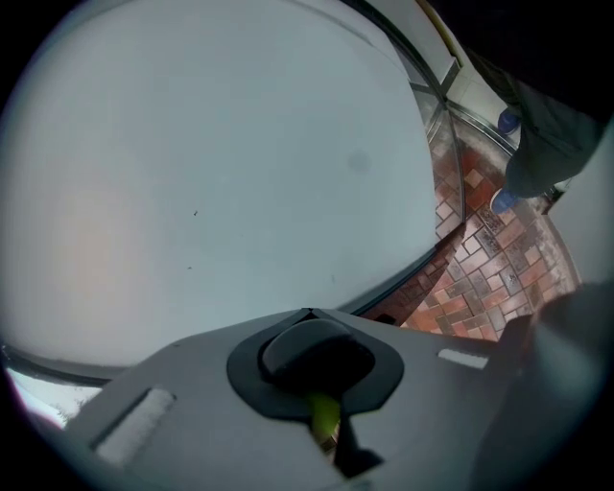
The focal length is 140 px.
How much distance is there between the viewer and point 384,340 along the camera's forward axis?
63 millimetres

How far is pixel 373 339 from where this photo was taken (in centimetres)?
6.5

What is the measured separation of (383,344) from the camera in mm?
60

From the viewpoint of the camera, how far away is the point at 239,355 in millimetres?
56

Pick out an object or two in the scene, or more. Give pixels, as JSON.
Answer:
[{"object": "frosted panel", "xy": [210, 173]}]

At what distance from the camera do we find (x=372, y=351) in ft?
0.191
